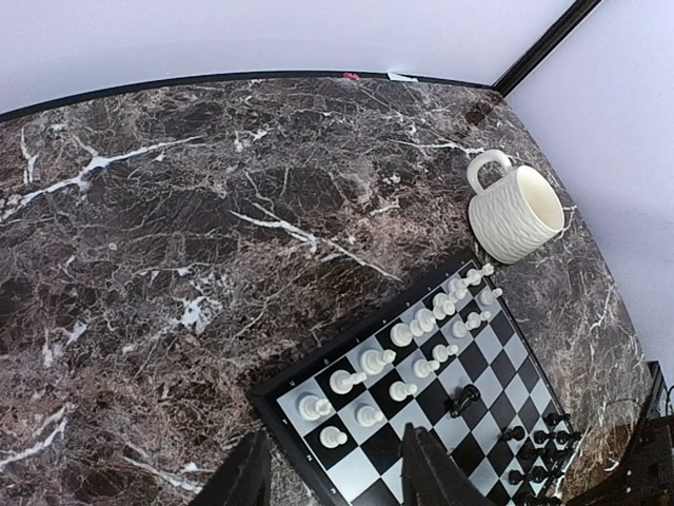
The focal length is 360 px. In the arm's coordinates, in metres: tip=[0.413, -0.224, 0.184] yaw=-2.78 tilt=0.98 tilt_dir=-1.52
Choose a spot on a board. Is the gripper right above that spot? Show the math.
Board: at (356, 473)
Going straight down, the gripper lands at: (238, 436)
Error right in the image ≈ 0.085 m
Error up in the image ≈ -0.028 m
Image right, in the arm's axes = (cos(yaw), sin(yaw)) = (cos(-2.78), sin(-2.78)) = (-0.935, -0.354)
Image up, in the arm's axes = (-sin(yaw), cos(yaw)) = (0.354, -0.935)
Move = error right · image right + error up · image up = 0.085 · (-0.935, -0.354) + (-0.028) · (0.354, -0.935) = (-0.089, -0.004) m
New position = tip + move = (0.413, -0.224) + (-0.089, -0.004) = (0.324, -0.228) m
Length of the move = √((-0.089)² + (-0.004)²) = 0.089 m
Lined up (within 0.02 m)? 0.089 ≥ 0.02, so no
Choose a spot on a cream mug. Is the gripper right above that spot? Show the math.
Cream mug: at (516, 215)
Going straight down, the gripper lands at: (238, 436)
Error right in the image ≈ 0.267 m
Error up in the image ≈ 0.210 m
Image right, in the arm's axes = (cos(yaw), sin(yaw)) = (cos(-2.78), sin(-2.78)) = (-0.935, -0.354)
Image up, in the arm's axes = (-sin(yaw), cos(yaw)) = (0.354, -0.935)
Move = error right · image right + error up · image up = 0.267 · (-0.935, -0.354) + 0.210 · (0.354, -0.935) = (-0.175, -0.291) m
New position = tip + move = (0.413, -0.224) + (-0.175, -0.291) = (0.238, -0.515) m
Length of the move = √((-0.175)² + (-0.291)²) = 0.340 m
Lined up (within 0.02 m)? 0.340 ≥ 0.02, so no
